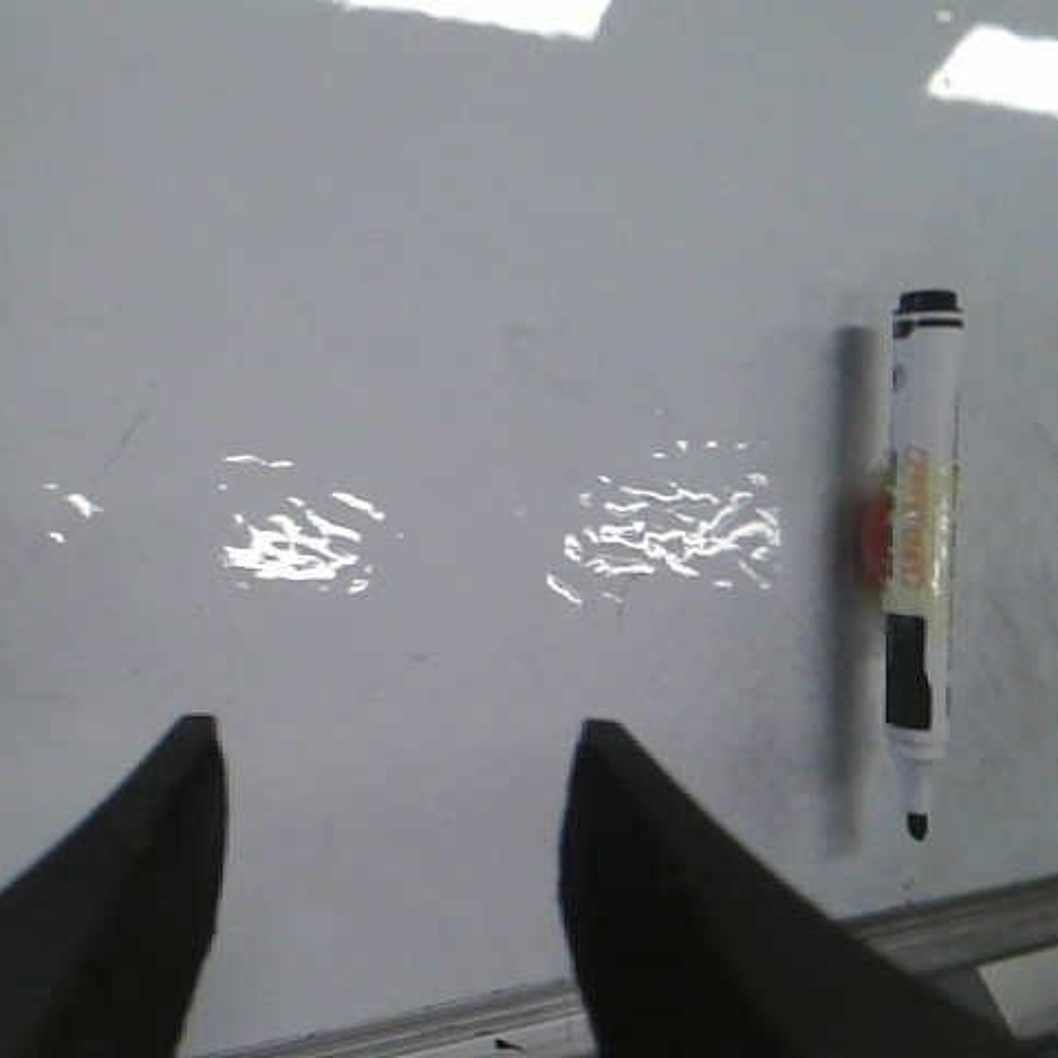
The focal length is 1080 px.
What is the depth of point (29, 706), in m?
0.217
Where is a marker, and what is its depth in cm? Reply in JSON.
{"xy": [929, 318], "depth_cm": 26.9}
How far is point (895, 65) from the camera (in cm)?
28.7
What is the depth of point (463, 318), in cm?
24.6
